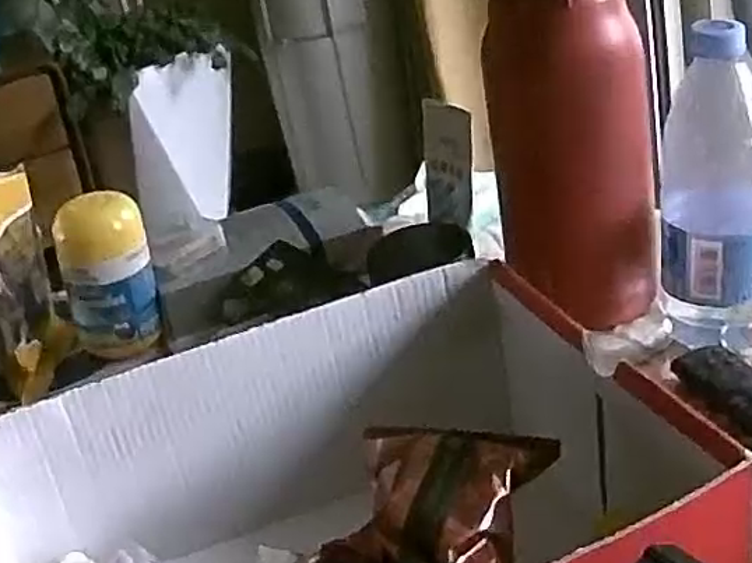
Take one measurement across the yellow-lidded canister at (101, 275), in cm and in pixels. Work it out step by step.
Actual size ≈ 5.8 cm
Endpoints: (66, 283), (151, 266)
Size in pixels = √((151 − 66)² + (283 − 266)²) = 87 px
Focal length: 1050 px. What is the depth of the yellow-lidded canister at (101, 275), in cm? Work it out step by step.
Distance from the camera = focal length × actual size ÷ size in pixels = 1050 × 5.8 ÷ 87 = 70.0 cm
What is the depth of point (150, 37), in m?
1.794
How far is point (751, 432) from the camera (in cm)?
49.8
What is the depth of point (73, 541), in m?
0.496
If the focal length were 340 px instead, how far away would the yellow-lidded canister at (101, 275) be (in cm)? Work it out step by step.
Distance from the camera = focal length × actual size ÷ size in pixels = 340 × 5.8 ÷ 87 = 22.7 cm
